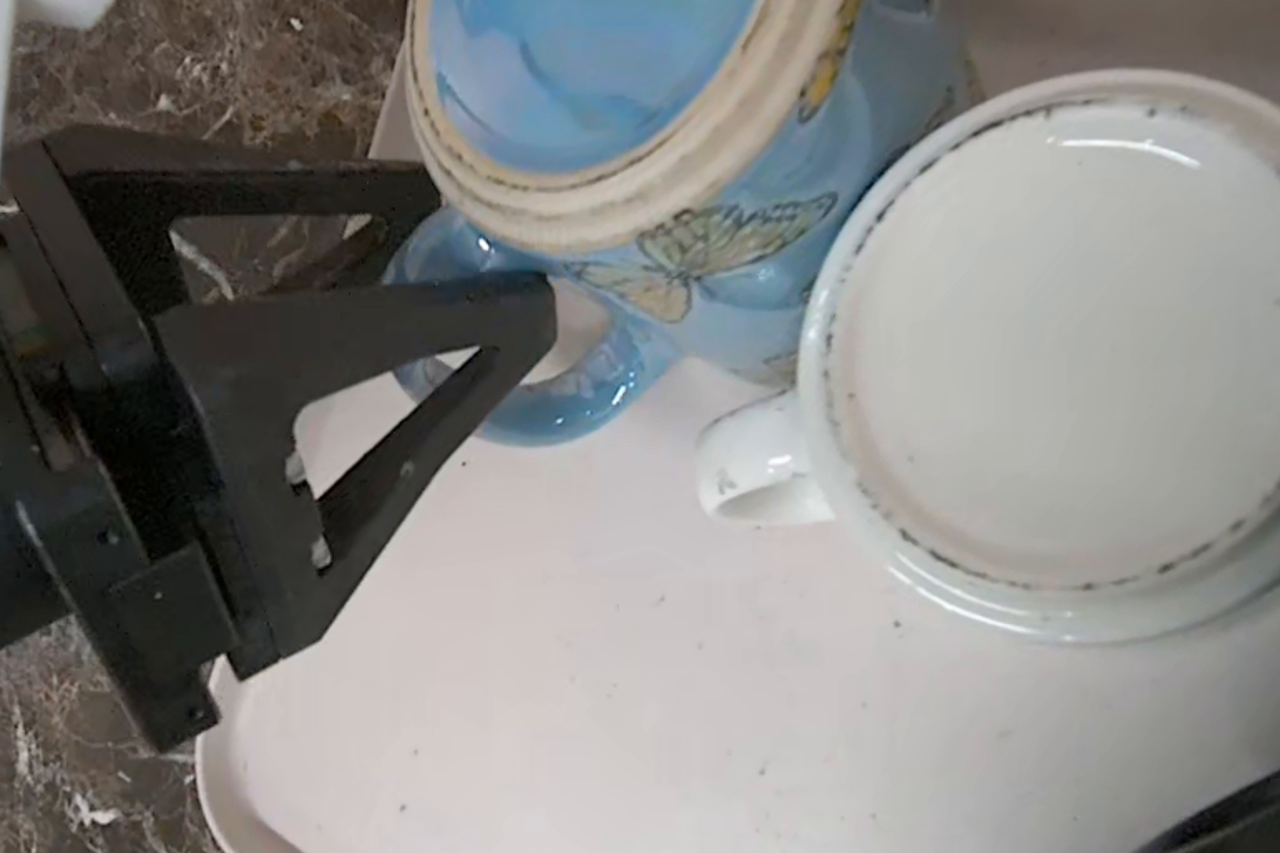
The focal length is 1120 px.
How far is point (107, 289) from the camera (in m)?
0.18
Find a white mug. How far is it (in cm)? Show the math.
Location: (1093, 336)
Endpoints: (1043, 639), (1160, 72)
Apparent span = sqrt((1160 - 1043)**2 + (639 - 72)**2) = 579 px
Actual span ~ 7.9 cm
Distance = focal length * actual span / apparent span = 1120 * 7.9 / 579 = 15.3 cm
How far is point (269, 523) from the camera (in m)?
0.19
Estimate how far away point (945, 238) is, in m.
0.17
